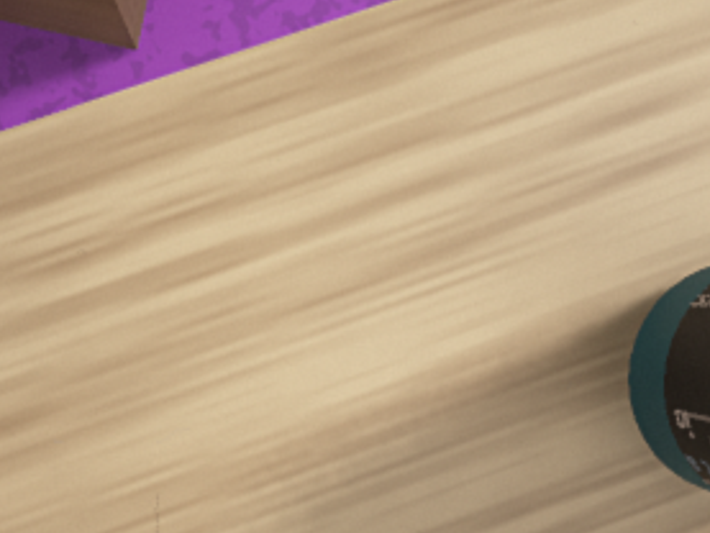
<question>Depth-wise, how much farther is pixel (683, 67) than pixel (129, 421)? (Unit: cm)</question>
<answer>3.0 centimeters</answer>
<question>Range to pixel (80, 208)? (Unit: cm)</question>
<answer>15.8 centimeters</answer>
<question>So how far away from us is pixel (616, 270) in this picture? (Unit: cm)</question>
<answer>17.7 centimeters</answer>
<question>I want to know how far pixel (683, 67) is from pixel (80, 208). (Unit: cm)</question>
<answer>15.8 centimeters</answer>
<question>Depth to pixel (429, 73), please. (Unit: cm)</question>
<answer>17.4 centimeters</answer>
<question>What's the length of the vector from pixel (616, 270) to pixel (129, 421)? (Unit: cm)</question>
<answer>13.1 centimeters</answer>
